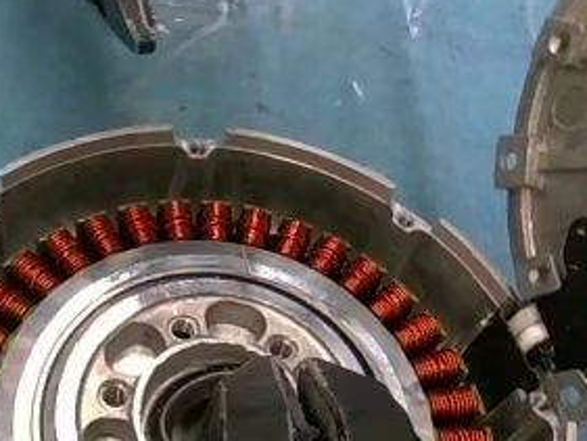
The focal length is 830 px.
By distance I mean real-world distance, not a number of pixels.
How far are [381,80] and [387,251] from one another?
0.254 ft

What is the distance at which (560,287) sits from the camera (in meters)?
0.110

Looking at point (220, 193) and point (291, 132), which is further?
point (291, 132)

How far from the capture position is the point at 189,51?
19.1 cm

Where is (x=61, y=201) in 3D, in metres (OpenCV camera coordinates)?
(-0.037, -0.003, 0.129)

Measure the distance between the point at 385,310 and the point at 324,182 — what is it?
2.3cm

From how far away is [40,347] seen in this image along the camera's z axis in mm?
109

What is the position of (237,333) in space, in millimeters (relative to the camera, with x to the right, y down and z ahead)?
(-8, 17, 120)

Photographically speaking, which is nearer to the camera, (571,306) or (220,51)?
(571,306)

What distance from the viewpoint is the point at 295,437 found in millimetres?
76

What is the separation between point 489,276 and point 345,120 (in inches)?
2.92

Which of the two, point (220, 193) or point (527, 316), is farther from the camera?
point (220, 193)

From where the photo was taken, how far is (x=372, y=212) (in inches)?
5.17

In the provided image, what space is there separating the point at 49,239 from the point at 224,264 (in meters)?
0.027

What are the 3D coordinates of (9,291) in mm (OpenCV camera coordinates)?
(-41, 10, 114)

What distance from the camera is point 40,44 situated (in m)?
0.180

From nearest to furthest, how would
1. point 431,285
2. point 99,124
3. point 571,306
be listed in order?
point 571,306 → point 431,285 → point 99,124

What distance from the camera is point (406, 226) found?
129 millimetres

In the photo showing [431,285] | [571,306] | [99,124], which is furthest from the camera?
[99,124]

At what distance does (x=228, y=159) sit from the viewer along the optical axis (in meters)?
0.133

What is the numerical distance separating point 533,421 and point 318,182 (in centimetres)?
4.8

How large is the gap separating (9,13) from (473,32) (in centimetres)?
11.3

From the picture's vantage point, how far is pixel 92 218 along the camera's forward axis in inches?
4.94
